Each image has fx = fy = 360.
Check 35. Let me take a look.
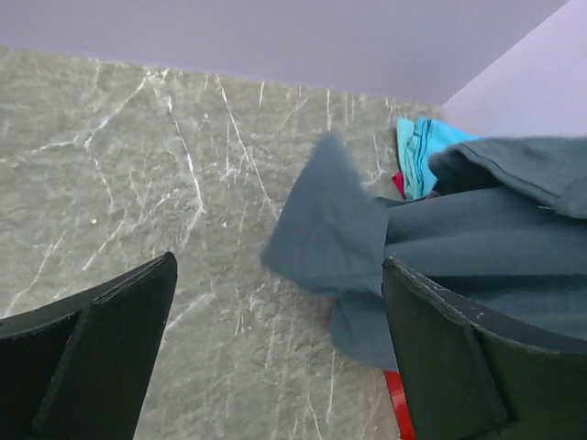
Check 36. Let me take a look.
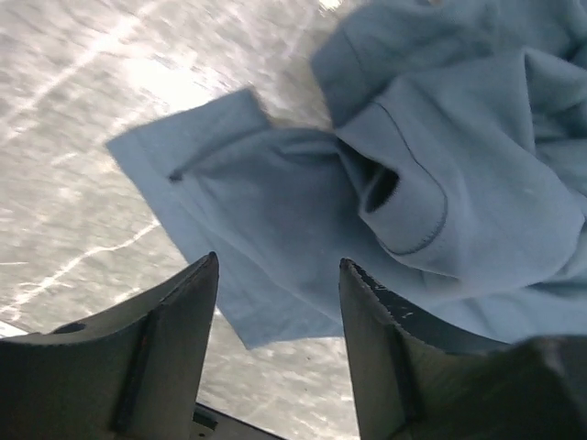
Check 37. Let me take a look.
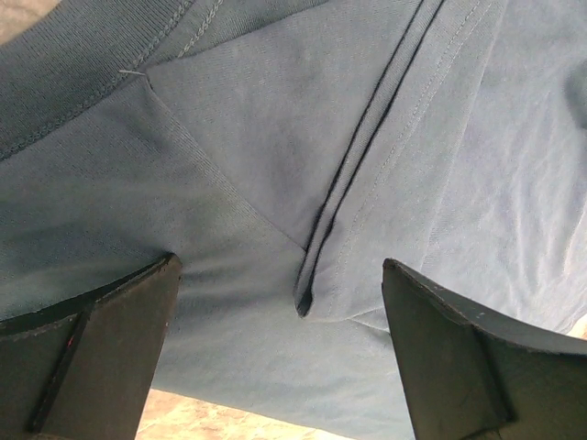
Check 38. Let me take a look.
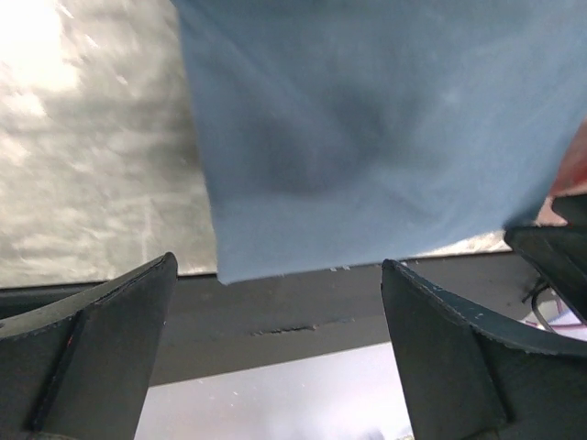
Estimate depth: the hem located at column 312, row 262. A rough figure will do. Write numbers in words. twenty-two centimetres
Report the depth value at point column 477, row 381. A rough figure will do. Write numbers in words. seven centimetres
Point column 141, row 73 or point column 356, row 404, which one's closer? point column 141, row 73
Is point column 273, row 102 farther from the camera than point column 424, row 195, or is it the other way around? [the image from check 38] point column 424, row 195
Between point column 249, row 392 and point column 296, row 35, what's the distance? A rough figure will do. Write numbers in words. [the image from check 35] fifty-seven centimetres
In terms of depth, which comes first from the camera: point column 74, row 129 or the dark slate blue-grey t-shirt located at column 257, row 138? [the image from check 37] point column 74, row 129
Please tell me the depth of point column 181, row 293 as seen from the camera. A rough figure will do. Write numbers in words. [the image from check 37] sixteen centimetres
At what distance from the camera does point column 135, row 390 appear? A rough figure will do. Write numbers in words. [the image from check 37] eleven centimetres
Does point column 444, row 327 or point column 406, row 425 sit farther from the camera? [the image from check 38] point column 406, row 425
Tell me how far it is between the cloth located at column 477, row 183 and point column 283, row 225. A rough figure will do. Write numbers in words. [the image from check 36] twelve centimetres
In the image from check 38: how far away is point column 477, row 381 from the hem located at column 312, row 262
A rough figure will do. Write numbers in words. fifteen centimetres
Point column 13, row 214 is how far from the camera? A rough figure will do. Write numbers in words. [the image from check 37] eleven centimetres
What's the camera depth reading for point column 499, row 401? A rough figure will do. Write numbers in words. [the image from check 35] six centimetres
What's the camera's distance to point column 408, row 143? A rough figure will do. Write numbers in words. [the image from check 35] seventy-five centimetres
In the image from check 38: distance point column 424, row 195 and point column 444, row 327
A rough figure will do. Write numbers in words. fourteen centimetres
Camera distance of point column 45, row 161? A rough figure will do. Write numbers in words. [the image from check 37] eleven centimetres
